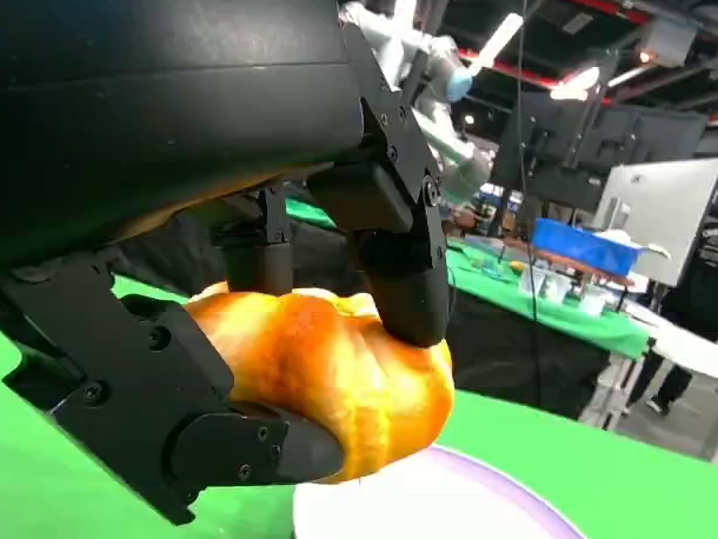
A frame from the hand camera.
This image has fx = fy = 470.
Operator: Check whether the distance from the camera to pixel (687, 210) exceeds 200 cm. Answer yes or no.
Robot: no
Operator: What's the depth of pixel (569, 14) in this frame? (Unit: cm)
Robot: 457.4 cm
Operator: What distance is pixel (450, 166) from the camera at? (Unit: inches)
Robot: 66.0 in
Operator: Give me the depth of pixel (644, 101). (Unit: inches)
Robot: 227.5 in
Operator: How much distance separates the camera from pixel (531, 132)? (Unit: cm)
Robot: 244.7 cm
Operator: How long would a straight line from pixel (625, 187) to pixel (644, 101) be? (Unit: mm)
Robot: 5371 mm
